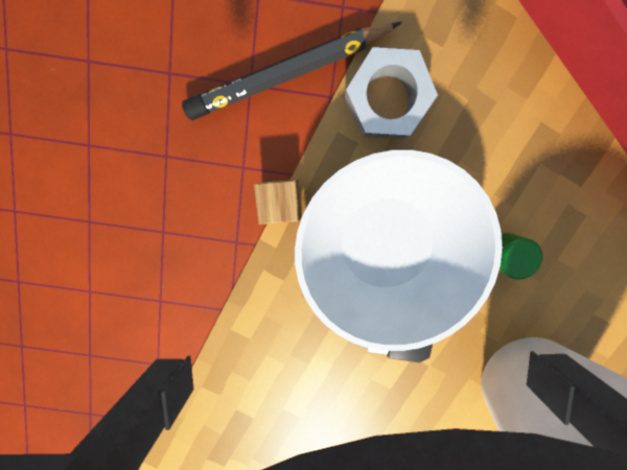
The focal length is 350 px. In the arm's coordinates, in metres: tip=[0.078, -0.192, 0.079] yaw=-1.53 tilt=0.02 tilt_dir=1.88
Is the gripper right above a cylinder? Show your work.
Cylinder: pixel (519, 256)
Where the gripper would land: (344, 271)
Gap right in the image ≈ 0.093 m
Gap up in the image ≈ 0.011 m
Image right, in the arm's axes = (cos(yaw), sin(yaw)) = (cos(-1.53), sin(-1.53)) = (0.041, -0.999)
Image up, in the arm's axes = (-sin(yaw), cos(yaw)) = (0.999, 0.041)
Move = gap right × image right + gap up × image up = 0.093 × (0.041, -0.999) + 0.011 × (0.999, 0.041) = (0.015, -0.092) m
New position = tip + move = (0.078, -0.192) + (0.015, -0.092) = (0.093, -0.284) m
Distance to move = √(0.015² + (-0.092)²) = 0.093 m
Lined up (within 0.02 m)? 0.093 ≥ 0.02, so no
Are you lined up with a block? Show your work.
Block: pixel (278, 202)
Where the gripper would land: (344, 271)
Gap right in the image ≈ -0.035 m
Gap up in the image ≈ 0.041 m
Image right, in the arm's axes = (cos(yaw), sin(yaw)) = (cos(-1.53), sin(-1.53)) = (0.041, -0.999)
Image up, in the arm's axes = (-sin(yaw), cos(yaw)) = (0.999, 0.041)
Move = gap right × image right + gap up × image up = -0.035 × (0.041, -0.999) + 0.041 × (0.999, 0.041) = (0.040, 0.037) m
New position = tip + move = (0.078, -0.192) + (0.040, 0.037) = (0.118, -0.155) m
Distance to move = √(0.040² + 0.037²) = 0.054 m
Lined up (within 0.02 m)? 0.054 ≥ 0.02, so no
